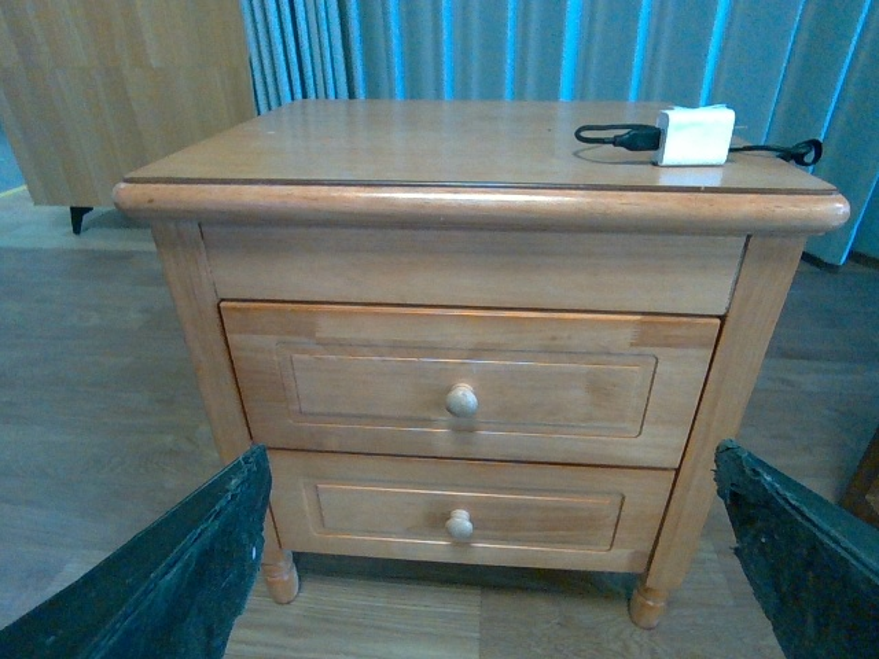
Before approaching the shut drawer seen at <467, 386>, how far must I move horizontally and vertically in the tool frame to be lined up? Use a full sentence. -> The gripper should go 1.2 centimetres to the right and 18.1 centimetres down.
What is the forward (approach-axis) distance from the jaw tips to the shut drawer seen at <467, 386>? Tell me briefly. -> 27.9 centimetres along the approach axis.
